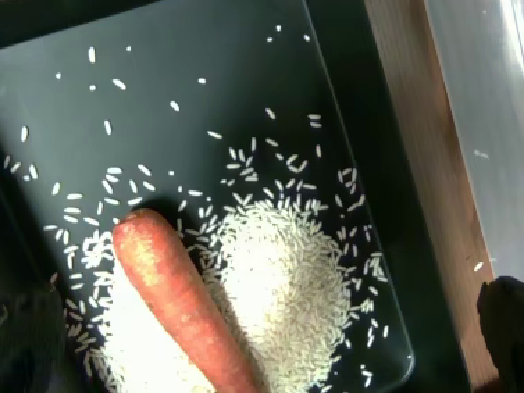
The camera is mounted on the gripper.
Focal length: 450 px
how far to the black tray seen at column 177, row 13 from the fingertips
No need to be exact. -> 16 cm
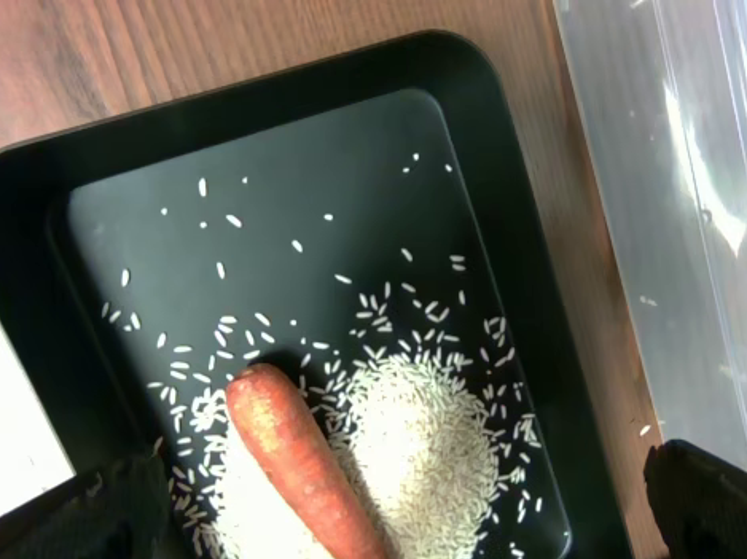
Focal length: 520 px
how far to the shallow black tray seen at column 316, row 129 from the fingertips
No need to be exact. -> 16 cm
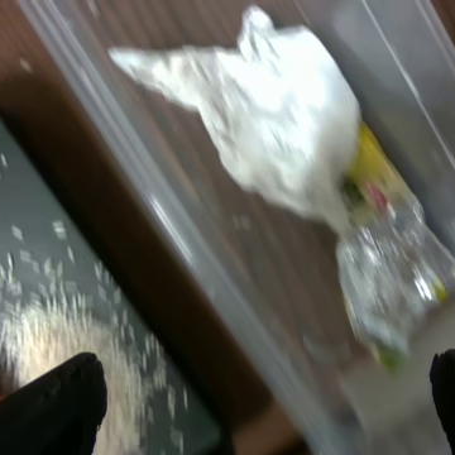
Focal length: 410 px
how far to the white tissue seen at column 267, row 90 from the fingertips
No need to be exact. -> 18 cm
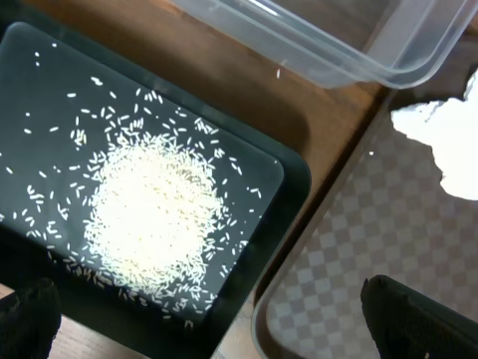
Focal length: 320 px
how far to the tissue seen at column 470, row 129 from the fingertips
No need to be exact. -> 26 cm
